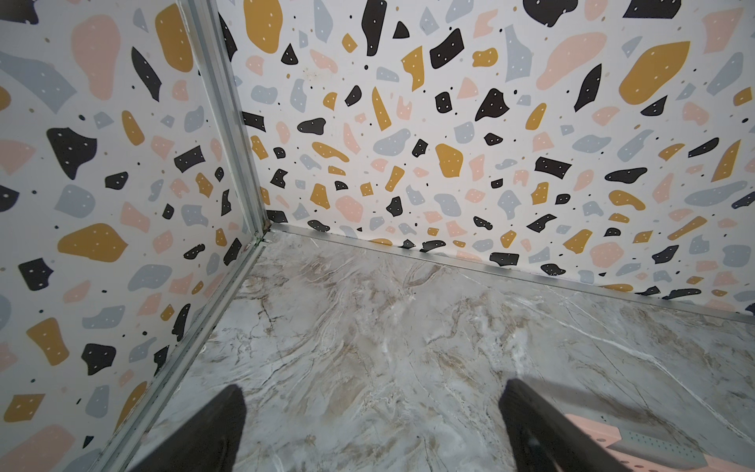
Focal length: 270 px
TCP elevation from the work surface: 0.277 meters.
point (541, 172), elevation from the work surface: 0.184 meters.
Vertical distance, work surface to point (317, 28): 0.320 meters.
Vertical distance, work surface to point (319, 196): 0.072 meters.
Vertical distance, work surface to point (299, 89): 0.247 meters.
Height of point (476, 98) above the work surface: 0.269 meters.
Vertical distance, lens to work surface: 0.379 meters.
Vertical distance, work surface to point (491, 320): 0.000 meters.
